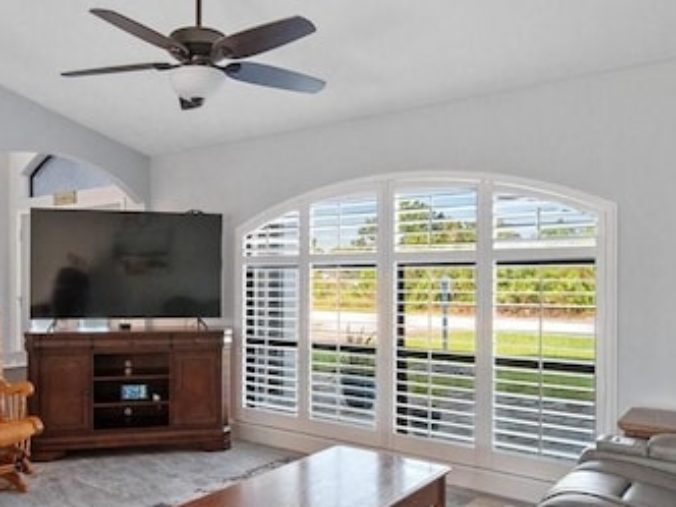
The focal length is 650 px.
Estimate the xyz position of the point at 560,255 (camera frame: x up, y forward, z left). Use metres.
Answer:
(-0.02, 3.90, -1.27)

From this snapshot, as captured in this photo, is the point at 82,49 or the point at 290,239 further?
the point at 290,239

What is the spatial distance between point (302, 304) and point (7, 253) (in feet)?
14.2

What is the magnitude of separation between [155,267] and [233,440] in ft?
5.08

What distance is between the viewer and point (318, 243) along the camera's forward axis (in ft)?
16.0

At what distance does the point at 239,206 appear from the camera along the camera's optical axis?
210 inches

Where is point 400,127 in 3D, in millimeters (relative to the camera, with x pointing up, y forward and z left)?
(860, 4518, -405)

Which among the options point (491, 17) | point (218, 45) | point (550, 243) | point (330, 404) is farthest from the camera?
point (330, 404)

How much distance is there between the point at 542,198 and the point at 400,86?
111 cm

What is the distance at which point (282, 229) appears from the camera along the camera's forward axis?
510cm

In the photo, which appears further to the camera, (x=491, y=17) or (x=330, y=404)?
(x=330, y=404)

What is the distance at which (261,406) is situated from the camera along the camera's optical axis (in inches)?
202

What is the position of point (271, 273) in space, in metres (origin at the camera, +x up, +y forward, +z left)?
(-0.17, 5.12, 0.54)

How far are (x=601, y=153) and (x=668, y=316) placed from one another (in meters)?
0.96

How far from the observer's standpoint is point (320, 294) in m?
4.84

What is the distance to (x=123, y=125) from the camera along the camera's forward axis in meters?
5.27

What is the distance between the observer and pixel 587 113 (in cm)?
387

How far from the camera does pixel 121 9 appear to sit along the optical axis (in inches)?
137

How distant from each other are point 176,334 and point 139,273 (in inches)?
22.5

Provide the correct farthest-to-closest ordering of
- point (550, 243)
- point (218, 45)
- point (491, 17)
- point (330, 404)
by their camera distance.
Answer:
point (330, 404), point (550, 243), point (491, 17), point (218, 45)

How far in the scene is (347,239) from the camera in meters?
4.73

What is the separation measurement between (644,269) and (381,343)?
5.47 feet

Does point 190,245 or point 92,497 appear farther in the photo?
point 190,245
